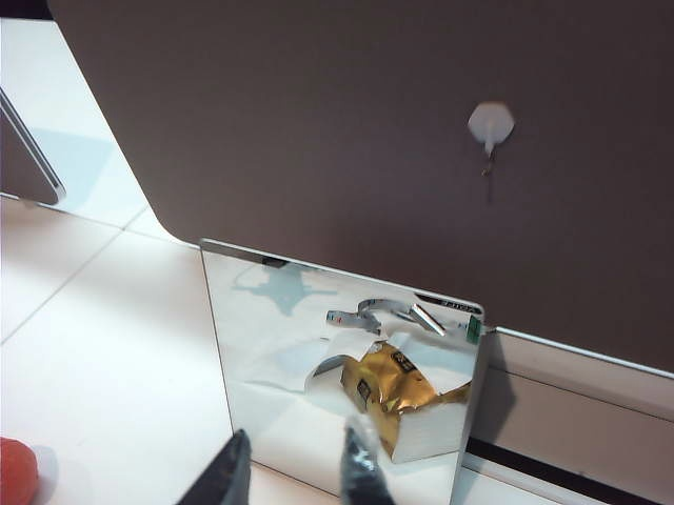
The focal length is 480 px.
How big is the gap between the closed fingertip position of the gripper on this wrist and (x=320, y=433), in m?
0.314

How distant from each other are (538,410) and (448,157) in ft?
0.841

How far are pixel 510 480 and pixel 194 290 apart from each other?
414mm

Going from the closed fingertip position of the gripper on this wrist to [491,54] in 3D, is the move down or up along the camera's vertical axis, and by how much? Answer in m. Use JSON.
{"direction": "up", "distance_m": 0.163}

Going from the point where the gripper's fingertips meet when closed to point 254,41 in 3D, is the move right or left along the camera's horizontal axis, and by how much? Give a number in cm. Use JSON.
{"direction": "left", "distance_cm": 6.0}

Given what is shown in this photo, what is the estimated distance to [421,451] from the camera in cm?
34.9

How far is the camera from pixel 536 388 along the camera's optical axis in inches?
18.38

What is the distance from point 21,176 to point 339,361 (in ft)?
2.074

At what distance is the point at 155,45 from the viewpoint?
0.417 m

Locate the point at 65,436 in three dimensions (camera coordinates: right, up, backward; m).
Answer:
(-0.279, -0.187, -0.483)

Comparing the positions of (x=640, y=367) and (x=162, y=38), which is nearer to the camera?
(x=162, y=38)

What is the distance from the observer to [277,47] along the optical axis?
0.369 m

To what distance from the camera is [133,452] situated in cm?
46.3

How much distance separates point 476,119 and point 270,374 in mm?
245

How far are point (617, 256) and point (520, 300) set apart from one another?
0.338 feet

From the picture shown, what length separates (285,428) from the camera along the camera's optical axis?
403mm

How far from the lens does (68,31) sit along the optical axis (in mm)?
446

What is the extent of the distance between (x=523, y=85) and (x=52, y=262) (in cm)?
65.3

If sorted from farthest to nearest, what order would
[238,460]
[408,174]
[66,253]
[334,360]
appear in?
[66,253]
[408,174]
[334,360]
[238,460]

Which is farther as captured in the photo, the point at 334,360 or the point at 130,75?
the point at 130,75

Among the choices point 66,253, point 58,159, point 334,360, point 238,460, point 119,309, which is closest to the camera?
point 238,460

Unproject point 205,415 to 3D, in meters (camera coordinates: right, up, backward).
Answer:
(-0.138, -0.166, -0.485)

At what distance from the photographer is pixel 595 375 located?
47.0cm

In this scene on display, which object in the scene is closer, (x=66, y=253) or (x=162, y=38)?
(x=162, y=38)

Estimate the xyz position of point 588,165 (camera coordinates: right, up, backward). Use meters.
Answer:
(0.171, 0.060, -0.336)

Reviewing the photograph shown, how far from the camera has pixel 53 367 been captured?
54.6 centimetres

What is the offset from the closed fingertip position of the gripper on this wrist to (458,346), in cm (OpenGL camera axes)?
(7.7, -2.0, -18.8)
